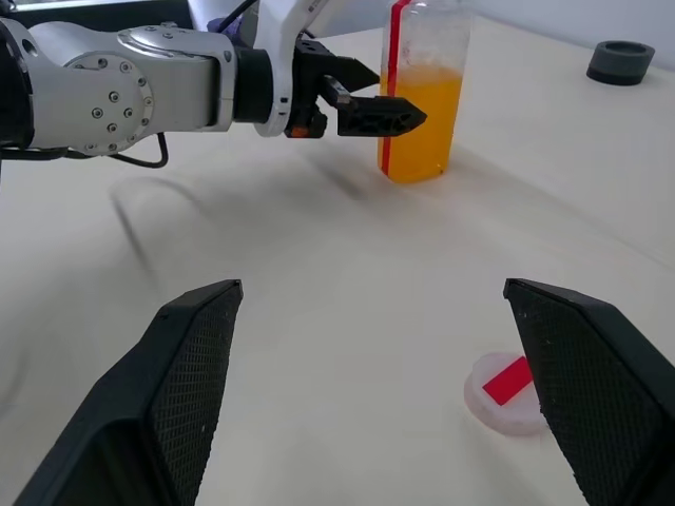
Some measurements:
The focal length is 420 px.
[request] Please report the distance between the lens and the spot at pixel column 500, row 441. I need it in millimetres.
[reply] About 182 millimetres.
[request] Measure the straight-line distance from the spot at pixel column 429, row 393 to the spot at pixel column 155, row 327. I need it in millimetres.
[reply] About 160 millimetres.
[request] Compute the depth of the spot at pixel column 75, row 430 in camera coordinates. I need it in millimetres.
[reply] About 55 millimetres.
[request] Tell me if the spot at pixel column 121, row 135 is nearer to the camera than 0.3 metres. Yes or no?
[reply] Yes.
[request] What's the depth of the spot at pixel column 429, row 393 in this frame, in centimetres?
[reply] About 20.0 centimetres.
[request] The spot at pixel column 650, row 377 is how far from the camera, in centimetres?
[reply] About 6.1 centimetres.
